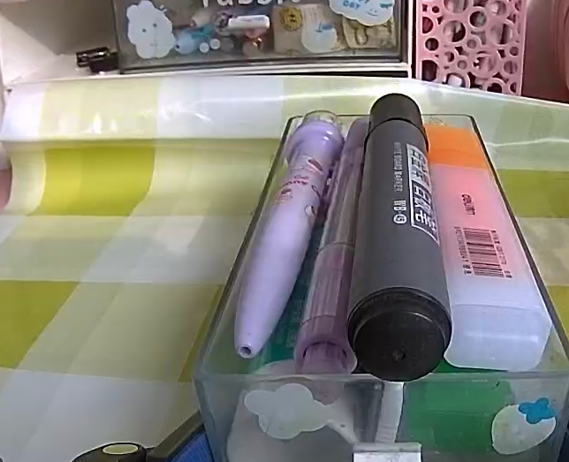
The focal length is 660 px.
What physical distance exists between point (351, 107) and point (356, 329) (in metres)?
0.215

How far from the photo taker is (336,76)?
0.998ft

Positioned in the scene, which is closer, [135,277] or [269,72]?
[135,277]

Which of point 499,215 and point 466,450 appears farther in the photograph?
point 499,215

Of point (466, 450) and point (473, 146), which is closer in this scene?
point (466, 450)

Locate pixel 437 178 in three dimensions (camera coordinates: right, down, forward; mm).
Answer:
(40, -14, 170)

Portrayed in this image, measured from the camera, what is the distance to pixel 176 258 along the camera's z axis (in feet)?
0.833

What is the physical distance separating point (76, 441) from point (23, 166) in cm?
18.2

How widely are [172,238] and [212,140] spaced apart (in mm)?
56

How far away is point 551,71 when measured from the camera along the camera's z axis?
406 millimetres

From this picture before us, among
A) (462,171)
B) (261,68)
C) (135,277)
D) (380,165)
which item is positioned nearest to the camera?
(380,165)

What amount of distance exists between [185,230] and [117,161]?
0.061 metres

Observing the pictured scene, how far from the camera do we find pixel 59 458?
0.161 metres

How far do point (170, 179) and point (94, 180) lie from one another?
37 mm

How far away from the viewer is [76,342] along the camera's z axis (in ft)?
0.679

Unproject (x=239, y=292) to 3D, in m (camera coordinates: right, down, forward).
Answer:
(-0.009, 0.012, 0.134)

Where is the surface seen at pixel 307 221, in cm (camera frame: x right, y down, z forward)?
(0.6, -0.2, 15.8)

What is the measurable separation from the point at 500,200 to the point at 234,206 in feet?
0.496

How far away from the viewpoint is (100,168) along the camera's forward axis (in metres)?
0.309

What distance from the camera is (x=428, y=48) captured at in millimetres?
392

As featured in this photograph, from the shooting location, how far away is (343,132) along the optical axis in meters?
0.232

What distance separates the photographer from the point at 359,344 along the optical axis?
10.3cm

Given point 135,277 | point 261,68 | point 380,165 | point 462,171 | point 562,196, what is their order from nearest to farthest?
point 380,165 < point 462,171 < point 135,277 < point 562,196 < point 261,68
